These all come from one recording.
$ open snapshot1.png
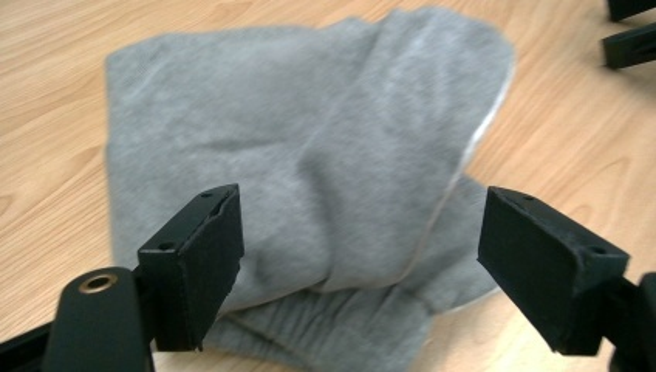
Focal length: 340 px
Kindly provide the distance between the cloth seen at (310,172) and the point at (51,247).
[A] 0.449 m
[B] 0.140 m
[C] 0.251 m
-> B
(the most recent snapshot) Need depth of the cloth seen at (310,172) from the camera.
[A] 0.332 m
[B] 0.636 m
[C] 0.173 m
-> C
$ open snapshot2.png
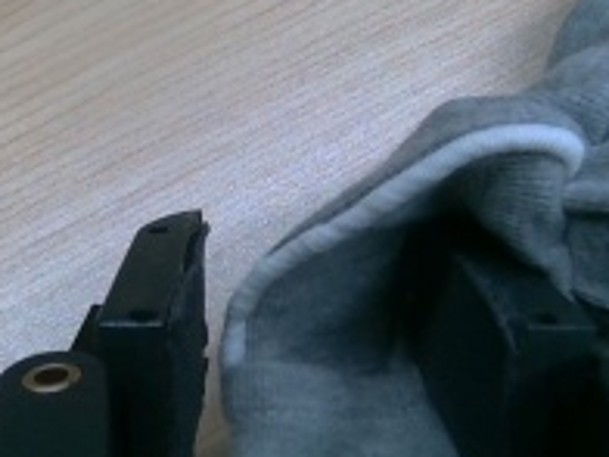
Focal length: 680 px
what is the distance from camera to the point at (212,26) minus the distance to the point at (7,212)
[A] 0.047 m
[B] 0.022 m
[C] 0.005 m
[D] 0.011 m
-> B
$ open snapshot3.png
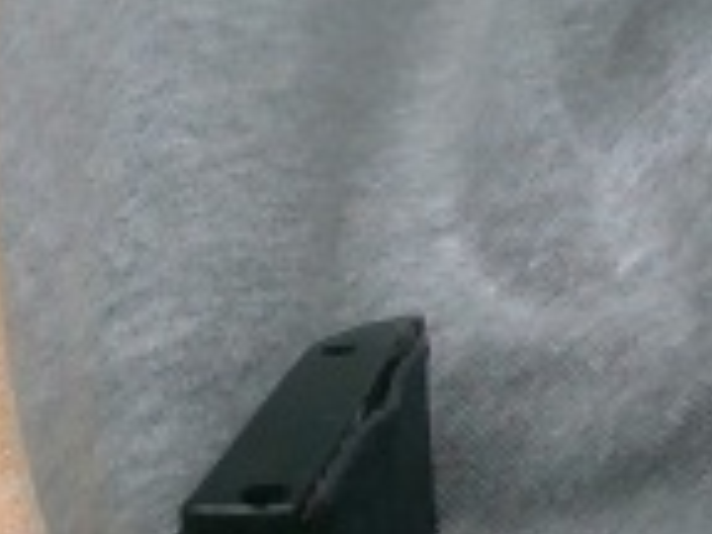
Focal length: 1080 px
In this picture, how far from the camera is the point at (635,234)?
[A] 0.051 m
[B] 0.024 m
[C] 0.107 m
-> C
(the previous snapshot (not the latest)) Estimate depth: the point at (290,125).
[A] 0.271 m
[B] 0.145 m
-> B
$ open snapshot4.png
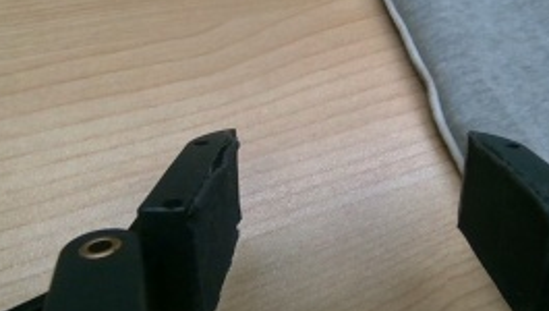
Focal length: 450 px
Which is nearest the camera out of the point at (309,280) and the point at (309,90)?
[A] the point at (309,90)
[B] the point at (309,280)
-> B
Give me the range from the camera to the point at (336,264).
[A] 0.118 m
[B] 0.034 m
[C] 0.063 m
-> A
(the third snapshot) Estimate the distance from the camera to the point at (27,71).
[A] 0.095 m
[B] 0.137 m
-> B
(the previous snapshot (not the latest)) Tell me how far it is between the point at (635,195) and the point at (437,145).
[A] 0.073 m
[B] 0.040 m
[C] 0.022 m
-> C
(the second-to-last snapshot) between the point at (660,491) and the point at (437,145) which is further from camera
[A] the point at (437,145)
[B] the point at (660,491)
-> A
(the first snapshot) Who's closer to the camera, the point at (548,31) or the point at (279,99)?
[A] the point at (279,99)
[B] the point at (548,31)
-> A
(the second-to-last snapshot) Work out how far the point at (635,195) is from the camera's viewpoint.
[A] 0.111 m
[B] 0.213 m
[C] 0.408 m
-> A
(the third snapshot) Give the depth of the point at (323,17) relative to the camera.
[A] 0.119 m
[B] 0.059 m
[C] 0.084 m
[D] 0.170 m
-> A
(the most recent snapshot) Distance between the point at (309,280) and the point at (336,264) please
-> 0.008 m
